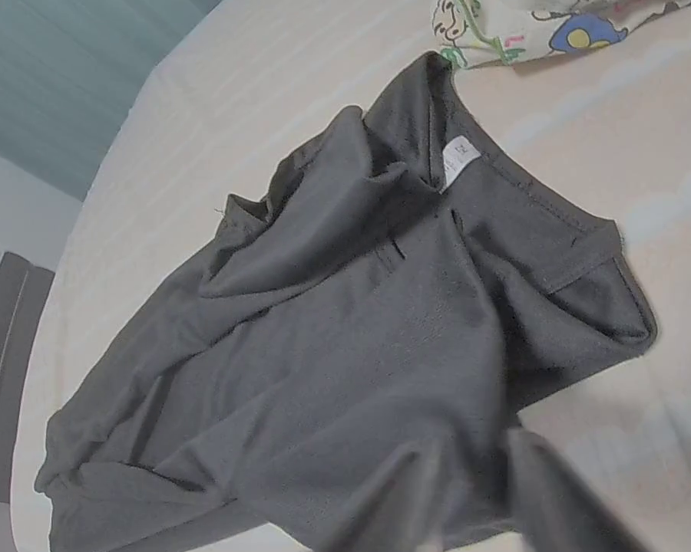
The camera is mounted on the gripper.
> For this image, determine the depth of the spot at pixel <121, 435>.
32.8 cm
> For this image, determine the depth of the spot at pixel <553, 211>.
15.4 cm
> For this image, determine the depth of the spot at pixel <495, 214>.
17.2 cm
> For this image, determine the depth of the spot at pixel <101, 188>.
89.3 cm
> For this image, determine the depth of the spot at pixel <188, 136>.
54.4 cm
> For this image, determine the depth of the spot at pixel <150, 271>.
43.7 cm
